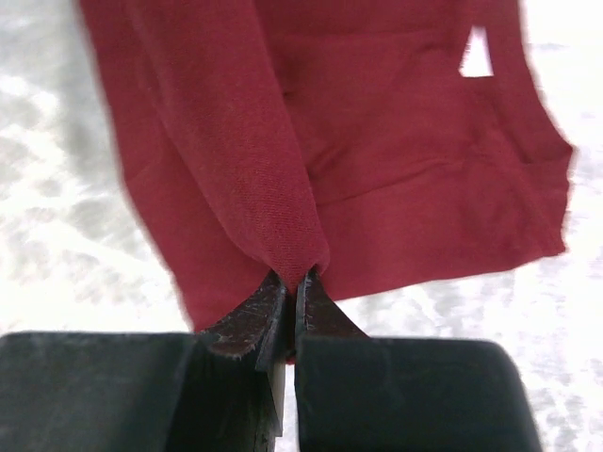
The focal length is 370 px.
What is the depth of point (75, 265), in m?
0.257
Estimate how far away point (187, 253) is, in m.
0.226
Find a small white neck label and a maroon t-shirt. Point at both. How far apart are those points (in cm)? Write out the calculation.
Small white neck label: at (476, 65), depth: about 22.1 cm
Maroon t-shirt: at (287, 179), depth: about 14.0 cm
Difference across the image: about 13.4 cm
Depth difference = 22.1 - 14.0 = 8.1 cm
Total distance = sqrt(difference across the image^2 + depth difference^2) = sqrt(13.4^2 + 8.1^2) = 15.7 cm
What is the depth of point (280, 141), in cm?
14.5
